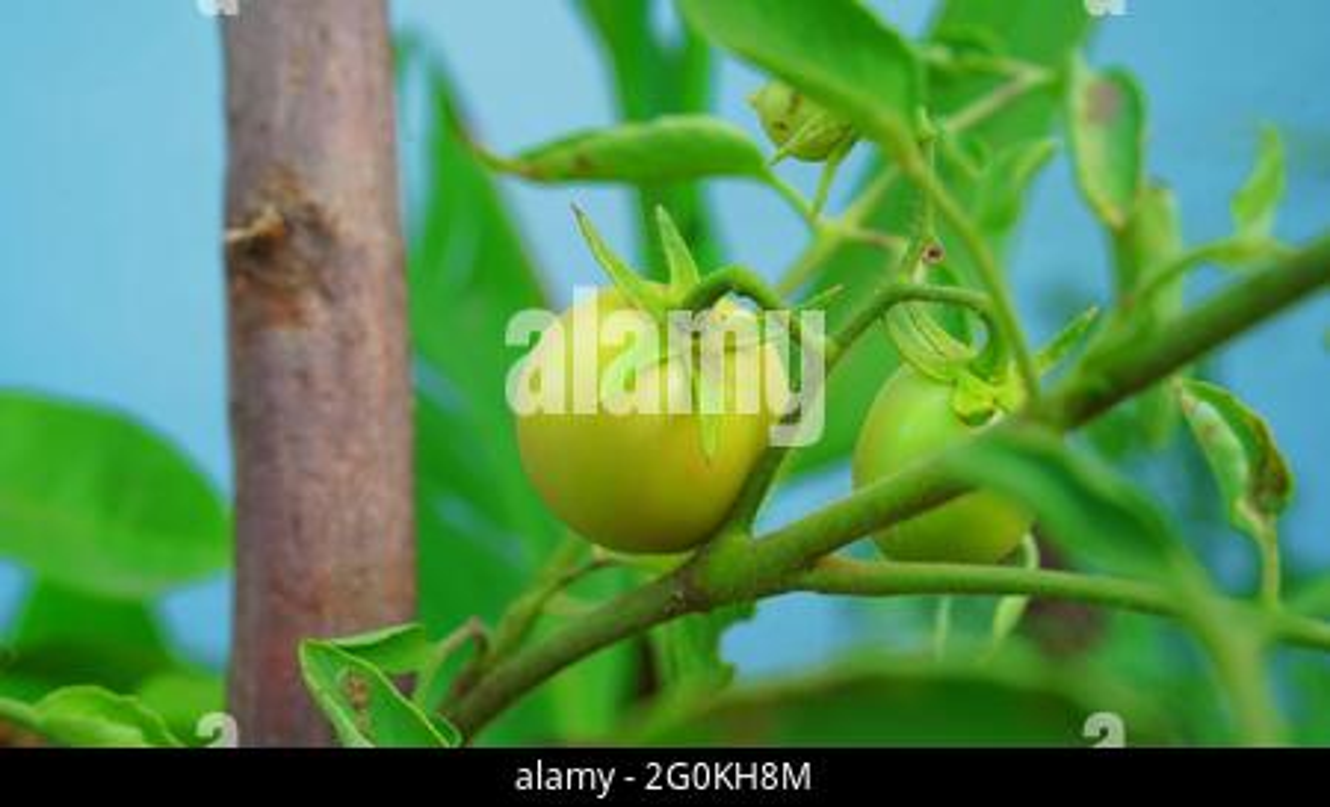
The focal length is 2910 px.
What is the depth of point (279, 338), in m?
0.731
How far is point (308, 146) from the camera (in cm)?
74.4
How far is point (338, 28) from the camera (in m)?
0.755
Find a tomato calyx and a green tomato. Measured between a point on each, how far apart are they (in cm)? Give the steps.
Tomato calyx: at (675, 326), depth: about 52.8 cm
Green tomato: at (642, 444), depth: about 53.9 cm
Difference in the image plane: about 2.2 cm
Depth difference = 53.9 - 52.8 = 1.1 cm
Distance = sqrt(difference in the image plane^2 + depth difference^2) = sqrt(2.2^2 + 1.1^2) = 2.5 cm
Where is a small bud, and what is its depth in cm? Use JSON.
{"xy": [799, 122], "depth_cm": 55.6}
